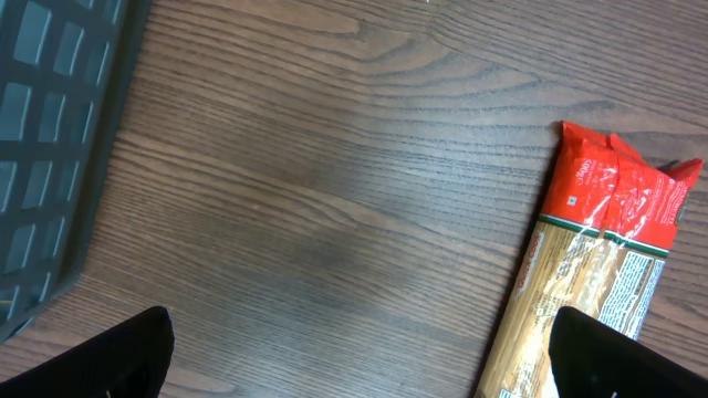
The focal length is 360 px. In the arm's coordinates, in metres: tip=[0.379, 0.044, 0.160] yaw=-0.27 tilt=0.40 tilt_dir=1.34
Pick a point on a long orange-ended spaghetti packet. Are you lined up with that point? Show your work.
Long orange-ended spaghetti packet: pixel (604, 265)
Going straight down, the gripper lands at: (356, 233)
Gap right in the image ≈ 0.157 m
Gap up in the image ≈ -0.015 m
Image right, in the arm's axes = (cos(yaw), sin(yaw)) = (cos(-0.27), sin(-0.27)) = (0.964, -0.267)
Image up, in the arm's axes = (-sin(yaw), cos(yaw)) = (0.267, 0.964)
Move = gap right * image right + gap up * image up = 0.157 * (0.964, -0.267) + (-0.015) * (0.267, 0.964) = (0.147, -0.056) m
New position = tip + move = (0.379, 0.044) + (0.147, -0.056) = (0.526, -0.012) m
Length of the move = sqrt(0.147^2 + (-0.056)^2) = 0.157 m
Lined up (within 0.02 m)? 0.157 >= 0.02, so no
